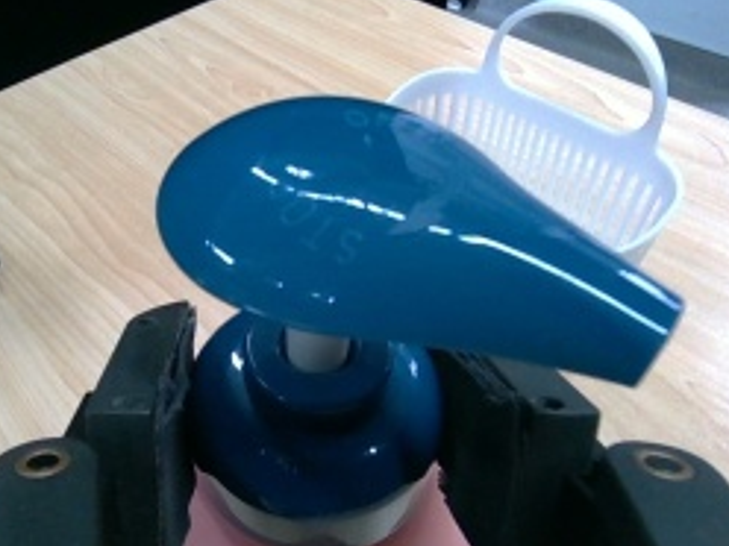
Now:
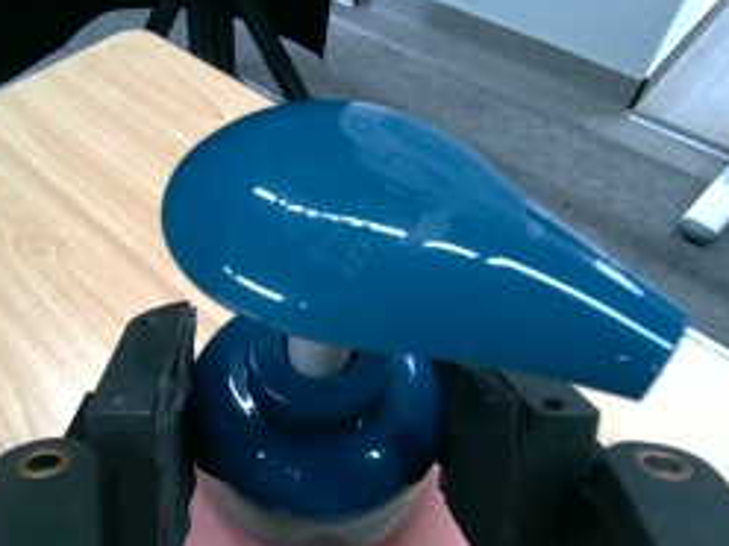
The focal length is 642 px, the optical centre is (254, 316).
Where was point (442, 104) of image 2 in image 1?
hidden
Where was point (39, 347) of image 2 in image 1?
hidden
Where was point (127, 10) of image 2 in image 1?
hidden
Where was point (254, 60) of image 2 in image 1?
hidden
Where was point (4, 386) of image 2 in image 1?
hidden
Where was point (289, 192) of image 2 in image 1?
moved
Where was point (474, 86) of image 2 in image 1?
hidden
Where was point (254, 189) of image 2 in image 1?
moved
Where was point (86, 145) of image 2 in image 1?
[280, 33]
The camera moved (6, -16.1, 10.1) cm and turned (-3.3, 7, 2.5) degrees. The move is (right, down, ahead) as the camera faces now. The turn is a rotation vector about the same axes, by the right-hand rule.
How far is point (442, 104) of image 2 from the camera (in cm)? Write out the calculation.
Same point in image 1: hidden, so can't triangulate
Depth by eye ~ 145.8 cm
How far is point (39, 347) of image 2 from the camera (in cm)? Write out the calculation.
Same point in image 1: hidden, so can't triangulate
Depth by eye ~ 34.0 cm
